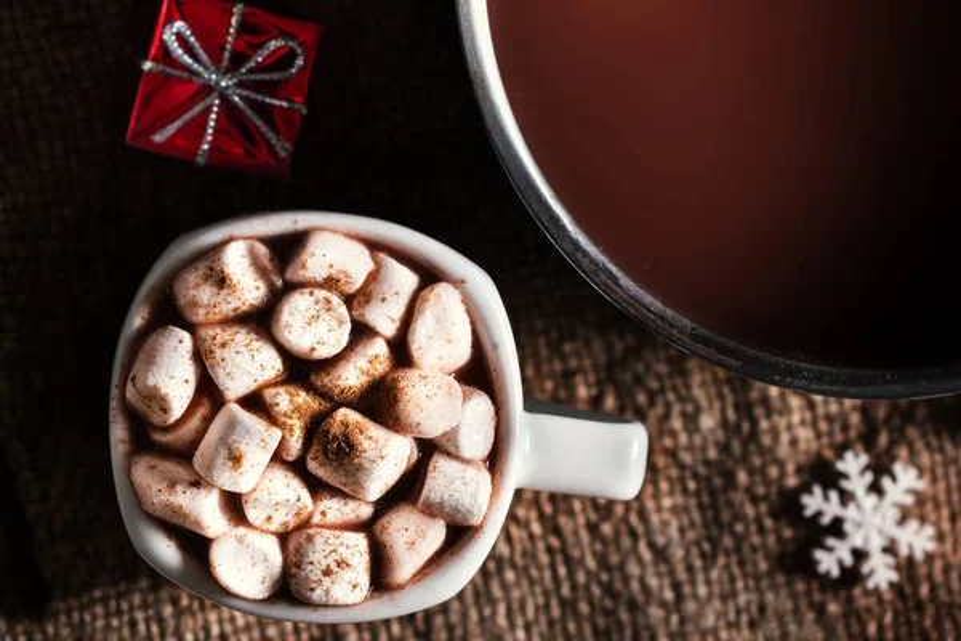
Find the real distance, not the image one, between the mug handle near x=580, y=452 and the white mug near x=519, y=428. Answer: 1.5 centimetres
How much jaw opening does the mug handle near x=580, y=452 require? Answer: 1.9 centimetres
How far off is the marshmallow near x=226, y=282 from whoever took this picture? Answer: 38.3 centimetres
